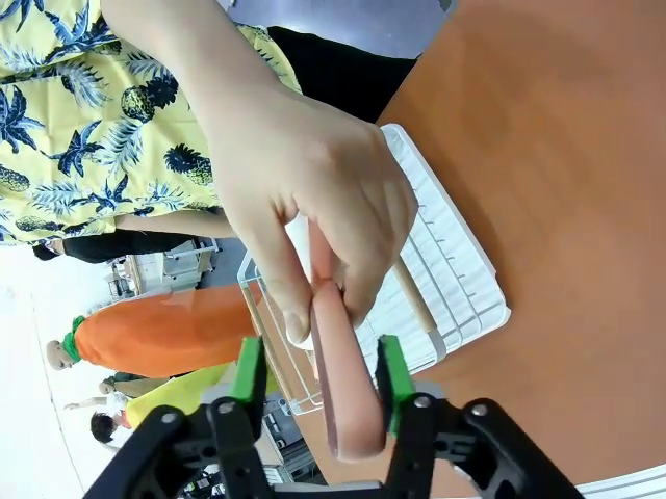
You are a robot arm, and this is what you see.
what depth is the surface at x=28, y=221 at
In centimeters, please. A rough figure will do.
The depth is 46 cm.
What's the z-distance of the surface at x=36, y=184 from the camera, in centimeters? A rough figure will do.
That's 42 cm.
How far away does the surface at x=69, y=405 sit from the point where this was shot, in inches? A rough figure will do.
Maybe 94 in.
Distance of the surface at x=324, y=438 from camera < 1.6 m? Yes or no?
yes
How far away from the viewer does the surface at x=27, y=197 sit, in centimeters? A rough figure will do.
I'd estimate 43 cm.
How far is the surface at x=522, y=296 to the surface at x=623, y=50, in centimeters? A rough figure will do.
About 30 cm, straight-line.
